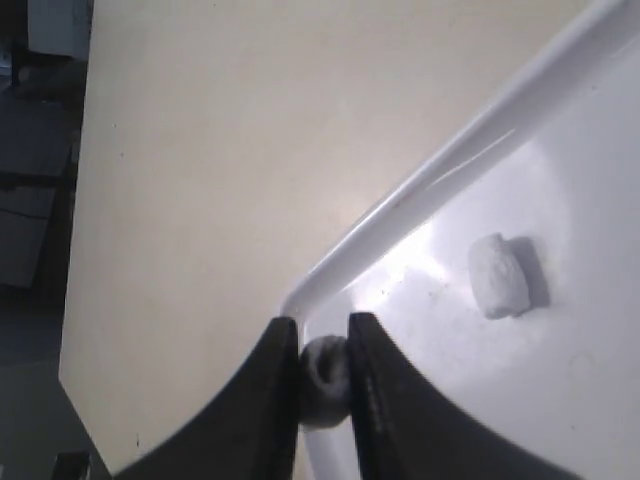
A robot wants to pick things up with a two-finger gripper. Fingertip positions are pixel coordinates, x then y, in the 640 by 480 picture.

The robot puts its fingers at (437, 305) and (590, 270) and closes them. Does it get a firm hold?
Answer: Yes

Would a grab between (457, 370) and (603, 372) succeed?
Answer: No

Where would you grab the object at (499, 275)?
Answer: [[456, 286], [552, 262]]

